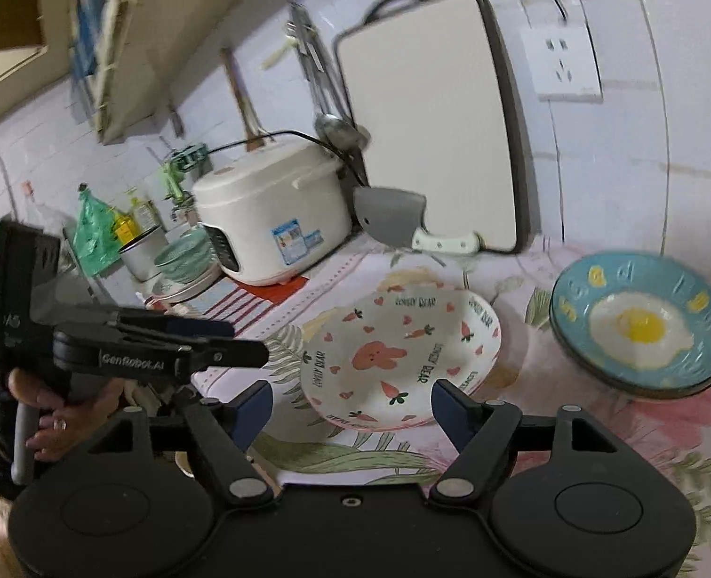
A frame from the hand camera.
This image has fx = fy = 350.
Operator: How far is pixel (332,349) from pixel (197,27) in inches?
Robot: 33.0 inches
Operator: Need depth of pixel (153,49) from the camera. In inches, please.
Robot: 24.4 inches
Operator: need distance pixel (520,197) to pixel (519,210)
In inches, please.
Robot: 0.7 inches
